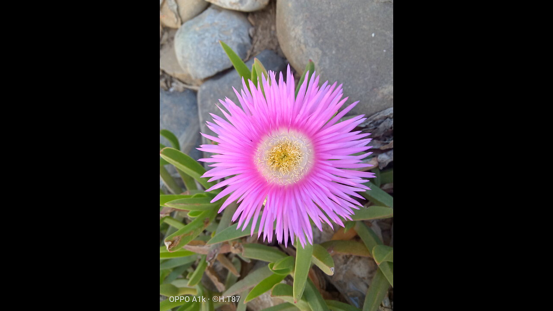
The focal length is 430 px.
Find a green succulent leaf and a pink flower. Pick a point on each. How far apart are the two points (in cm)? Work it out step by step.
Green succulent leaf: at (234, 232), depth ~ 21.4 cm
Pink flower: at (288, 157), depth ~ 20.0 cm
Gap in the image plane ~ 4.6 cm
Depth gap = 21.4 - 20.0 = 1.4 cm
Total distance = sqrt(gap in the image plane**2 + depth gap**2) = sqrt(4.6**2 + 1.4**2) = 4.8 cm
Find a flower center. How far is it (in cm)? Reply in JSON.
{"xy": [284, 157], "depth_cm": 20.0}
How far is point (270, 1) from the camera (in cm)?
28.9
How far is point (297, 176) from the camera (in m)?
0.199
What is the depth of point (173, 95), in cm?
31.5
